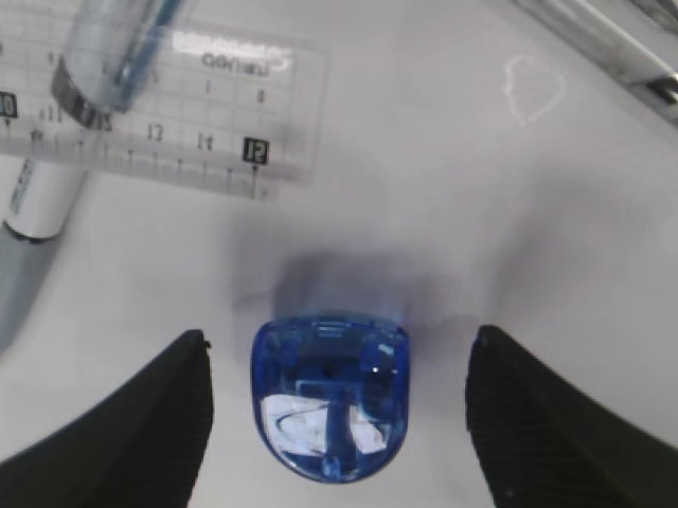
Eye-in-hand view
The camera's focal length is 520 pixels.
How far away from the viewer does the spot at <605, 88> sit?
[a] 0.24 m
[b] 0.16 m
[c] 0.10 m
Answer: [c] 0.10 m
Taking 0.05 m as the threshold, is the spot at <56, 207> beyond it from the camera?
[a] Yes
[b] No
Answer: [a] Yes
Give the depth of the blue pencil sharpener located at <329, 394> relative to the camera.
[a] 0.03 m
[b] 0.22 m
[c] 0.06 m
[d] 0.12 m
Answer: [d] 0.12 m
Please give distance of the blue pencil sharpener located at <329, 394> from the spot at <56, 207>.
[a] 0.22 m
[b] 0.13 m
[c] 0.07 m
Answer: [c] 0.07 m
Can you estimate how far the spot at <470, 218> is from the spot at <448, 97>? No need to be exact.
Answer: 0.03 m
